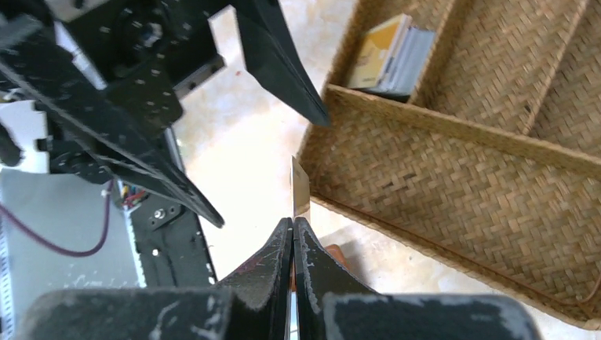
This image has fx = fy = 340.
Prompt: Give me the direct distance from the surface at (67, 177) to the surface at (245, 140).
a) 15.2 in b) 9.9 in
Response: a

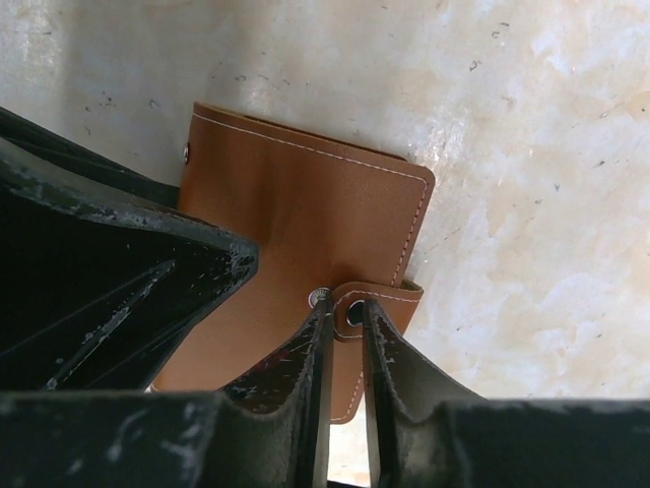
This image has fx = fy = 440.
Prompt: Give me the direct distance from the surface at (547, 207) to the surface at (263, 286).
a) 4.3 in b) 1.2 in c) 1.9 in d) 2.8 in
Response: a

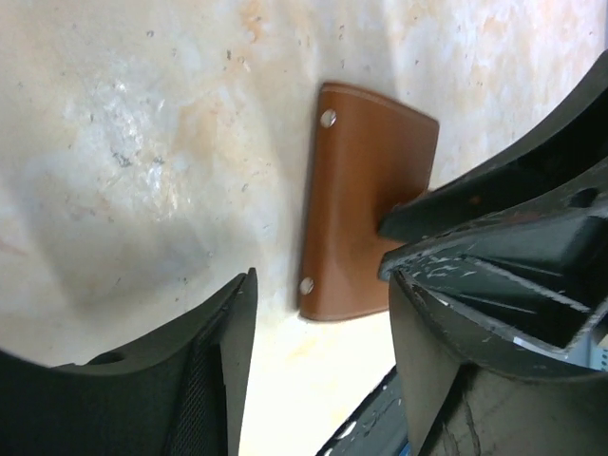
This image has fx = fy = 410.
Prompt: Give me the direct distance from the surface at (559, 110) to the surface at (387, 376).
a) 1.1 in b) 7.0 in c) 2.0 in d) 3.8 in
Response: b

